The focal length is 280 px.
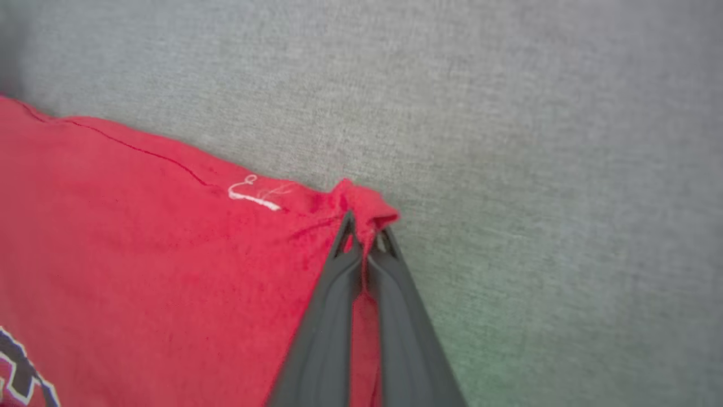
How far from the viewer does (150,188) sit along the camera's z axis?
0.13m

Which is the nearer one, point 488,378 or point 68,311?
point 488,378

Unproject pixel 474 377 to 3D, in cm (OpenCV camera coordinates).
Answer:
(4.3, 6.8, 10.4)

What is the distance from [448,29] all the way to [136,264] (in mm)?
187

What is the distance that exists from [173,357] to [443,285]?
12.0cm

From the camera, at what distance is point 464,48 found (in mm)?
130

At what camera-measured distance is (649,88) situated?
0.378ft

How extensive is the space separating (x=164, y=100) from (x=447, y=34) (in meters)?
0.15

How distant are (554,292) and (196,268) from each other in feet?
0.49

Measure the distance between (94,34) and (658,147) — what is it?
0.31 meters

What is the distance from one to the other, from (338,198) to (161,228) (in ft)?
0.29

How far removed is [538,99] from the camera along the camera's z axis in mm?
120

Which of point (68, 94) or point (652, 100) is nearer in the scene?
point (652, 100)

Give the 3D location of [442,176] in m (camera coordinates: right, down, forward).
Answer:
(0.035, -0.010, 0.118)

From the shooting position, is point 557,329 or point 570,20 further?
point 570,20

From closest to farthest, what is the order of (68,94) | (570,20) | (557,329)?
(557,329), (570,20), (68,94)

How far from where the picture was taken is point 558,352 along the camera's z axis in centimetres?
10.1

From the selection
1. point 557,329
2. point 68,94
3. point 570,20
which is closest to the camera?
point 557,329

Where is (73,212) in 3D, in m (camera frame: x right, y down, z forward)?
(-0.150, 0.007, 0.138)

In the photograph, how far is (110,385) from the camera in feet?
0.39

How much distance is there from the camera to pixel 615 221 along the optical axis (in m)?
0.11

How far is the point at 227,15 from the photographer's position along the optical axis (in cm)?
15.4

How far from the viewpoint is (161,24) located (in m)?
0.16
